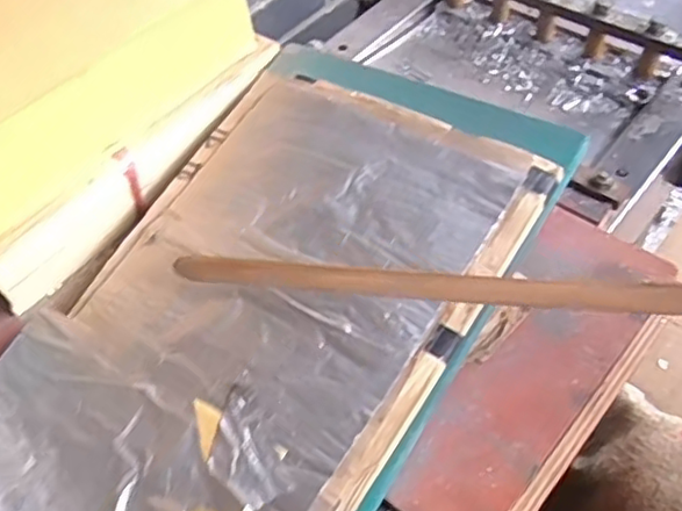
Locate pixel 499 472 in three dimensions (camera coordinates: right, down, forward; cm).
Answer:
(8.5, 11.7, 38.7)

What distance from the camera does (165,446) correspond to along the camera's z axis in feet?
1.267

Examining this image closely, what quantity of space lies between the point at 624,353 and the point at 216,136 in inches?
11.83

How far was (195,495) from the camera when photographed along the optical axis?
1.205 feet

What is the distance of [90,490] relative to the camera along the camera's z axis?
0.380m

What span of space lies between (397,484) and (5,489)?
210mm

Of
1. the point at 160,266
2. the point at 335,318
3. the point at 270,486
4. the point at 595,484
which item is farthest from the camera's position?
the point at 595,484

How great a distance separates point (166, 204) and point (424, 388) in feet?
0.705

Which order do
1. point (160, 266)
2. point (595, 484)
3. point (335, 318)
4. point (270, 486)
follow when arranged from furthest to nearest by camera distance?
point (595, 484) → point (160, 266) → point (335, 318) → point (270, 486)

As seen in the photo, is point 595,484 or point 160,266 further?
point 595,484

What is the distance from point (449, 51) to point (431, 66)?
0.029 metres

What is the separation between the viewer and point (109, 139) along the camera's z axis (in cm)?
47.0

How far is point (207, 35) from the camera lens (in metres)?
0.497

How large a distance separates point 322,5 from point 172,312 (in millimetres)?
646

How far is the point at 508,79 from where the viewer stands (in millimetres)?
627

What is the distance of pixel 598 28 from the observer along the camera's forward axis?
609 mm

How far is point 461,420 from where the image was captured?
0.407m

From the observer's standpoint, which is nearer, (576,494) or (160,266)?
(160,266)

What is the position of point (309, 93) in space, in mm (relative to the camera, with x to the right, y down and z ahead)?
(-22, -113, 495)

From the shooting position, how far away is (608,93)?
608mm

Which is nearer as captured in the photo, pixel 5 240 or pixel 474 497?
pixel 474 497

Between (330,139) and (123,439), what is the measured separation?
0.223 meters

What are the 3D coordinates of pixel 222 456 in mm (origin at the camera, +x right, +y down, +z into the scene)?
(-62, 106, 374)
